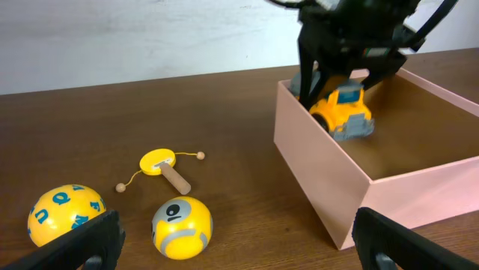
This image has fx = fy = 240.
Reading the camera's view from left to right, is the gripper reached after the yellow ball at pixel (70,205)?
Yes.
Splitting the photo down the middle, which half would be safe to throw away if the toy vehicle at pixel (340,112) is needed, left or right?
Left.
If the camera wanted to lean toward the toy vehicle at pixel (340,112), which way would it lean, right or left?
Right.
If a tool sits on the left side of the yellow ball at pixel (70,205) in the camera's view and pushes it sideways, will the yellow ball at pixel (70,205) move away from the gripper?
No.
